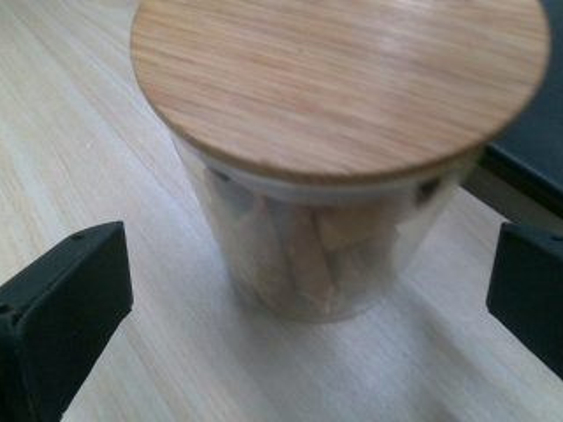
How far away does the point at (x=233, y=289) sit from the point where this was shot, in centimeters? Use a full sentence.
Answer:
The point at (x=233, y=289) lies at roughly 12.8 centimeters from the camera.
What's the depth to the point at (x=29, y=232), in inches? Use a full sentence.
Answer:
From the viewpoint of this photo, the point at (x=29, y=232) is 5.6 inches away.
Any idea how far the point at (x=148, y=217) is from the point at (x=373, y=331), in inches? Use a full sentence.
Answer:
In the real scene, the point at (x=148, y=217) and the point at (x=373, y=331) are separated by 3.5 inches, point to point.
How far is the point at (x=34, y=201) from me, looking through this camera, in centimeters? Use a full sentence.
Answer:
The point at (x=34, y=201) is at a depth of 14.9 centimeters.
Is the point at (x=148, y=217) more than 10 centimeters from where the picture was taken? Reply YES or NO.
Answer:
YES
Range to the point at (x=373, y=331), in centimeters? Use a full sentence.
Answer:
The point at (x=373, y=331) appears at a camera distance of 12.0 centimeters.
